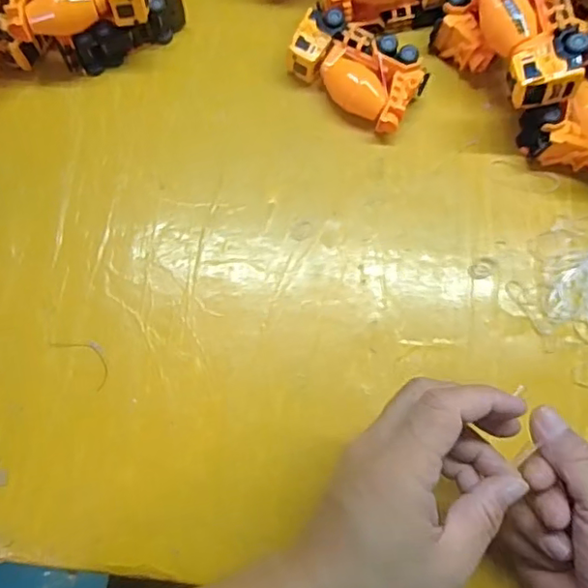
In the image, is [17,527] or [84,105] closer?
[17,527]

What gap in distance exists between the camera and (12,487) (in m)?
0.362

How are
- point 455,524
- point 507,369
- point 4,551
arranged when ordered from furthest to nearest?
point 507,369 → point 4,551 → point 455,524

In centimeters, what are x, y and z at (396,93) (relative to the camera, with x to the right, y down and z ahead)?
(7.3, -14.9, 43.7)

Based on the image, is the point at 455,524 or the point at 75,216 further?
the point at 75,216

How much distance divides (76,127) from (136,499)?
0.293 metres

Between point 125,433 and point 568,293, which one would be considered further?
point 568,293

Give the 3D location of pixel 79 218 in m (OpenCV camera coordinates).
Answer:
(-0.169, -0.060, 0.421)

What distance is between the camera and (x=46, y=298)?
0.400 meters

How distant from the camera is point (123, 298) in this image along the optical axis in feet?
1.326

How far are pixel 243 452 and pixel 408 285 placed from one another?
0.168 m

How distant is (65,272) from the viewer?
407 mm

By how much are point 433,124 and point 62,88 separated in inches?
11.91

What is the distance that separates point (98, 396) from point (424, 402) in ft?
0.740

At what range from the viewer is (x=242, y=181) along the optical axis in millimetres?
438

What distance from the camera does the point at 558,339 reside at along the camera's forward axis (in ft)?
1.378

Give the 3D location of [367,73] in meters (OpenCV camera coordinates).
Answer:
(0.052, -0.166, 0.441)

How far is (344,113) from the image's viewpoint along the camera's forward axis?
0.455 m

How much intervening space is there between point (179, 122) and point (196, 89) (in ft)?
0.105

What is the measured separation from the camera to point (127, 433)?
1.233 ft

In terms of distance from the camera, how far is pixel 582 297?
0.428 metres

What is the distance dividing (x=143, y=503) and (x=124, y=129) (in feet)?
0.942

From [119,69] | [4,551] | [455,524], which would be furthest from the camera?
[119,69]
